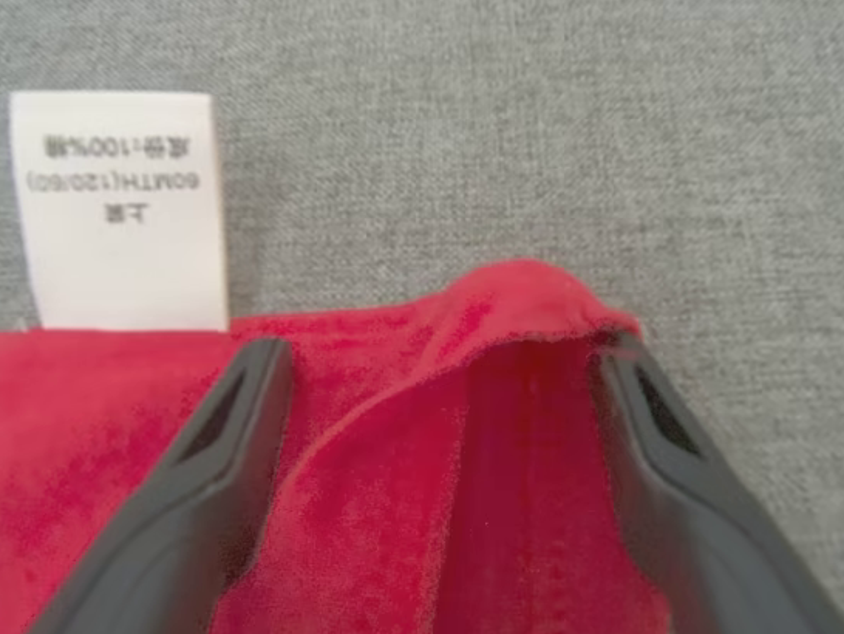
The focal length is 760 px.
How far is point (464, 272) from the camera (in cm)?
11.3
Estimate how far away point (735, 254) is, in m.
0.110
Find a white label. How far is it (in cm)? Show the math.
Location: (112, 146)
Edge pixels: (119, 92), (119, 328)
Size in the image = 328 - 92 = 236 px
Actual size ≈ 3.4 cm
Depth = focal length * actual size / size in the image = 760 * 3.4 / 236 = 10.9 cm
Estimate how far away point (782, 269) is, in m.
0.108
